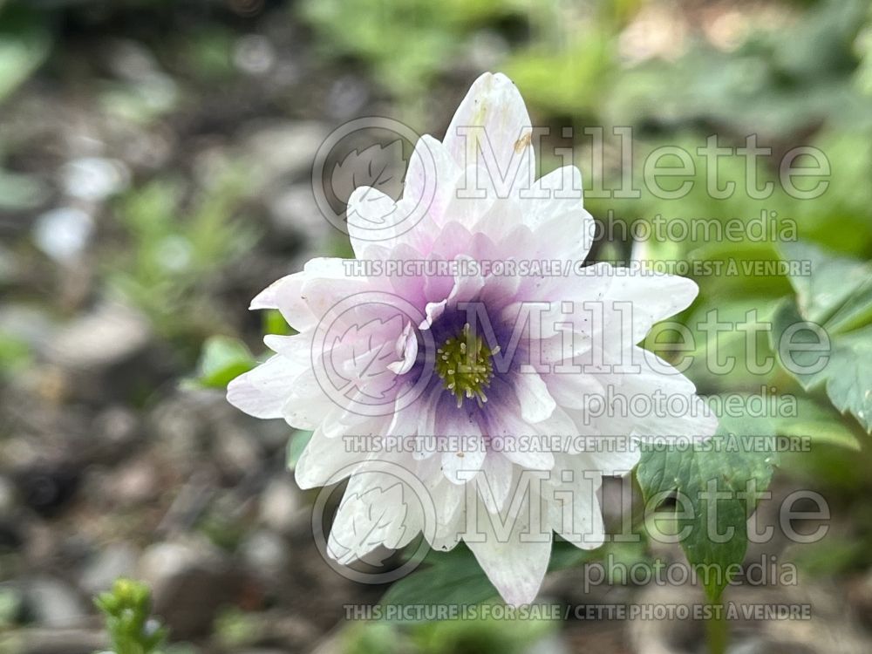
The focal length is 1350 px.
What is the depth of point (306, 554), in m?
0.170
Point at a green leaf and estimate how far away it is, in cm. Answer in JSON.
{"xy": [708, 477], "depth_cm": 10.5}
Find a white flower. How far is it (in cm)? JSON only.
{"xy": [472, 357], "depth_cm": 11.0}
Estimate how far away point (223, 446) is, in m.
0.189
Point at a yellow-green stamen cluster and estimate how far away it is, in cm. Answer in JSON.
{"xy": [466, 365], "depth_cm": 11.0}
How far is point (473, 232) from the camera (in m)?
0.102
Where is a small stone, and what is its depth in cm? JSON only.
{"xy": [189, 584], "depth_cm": 15.7}
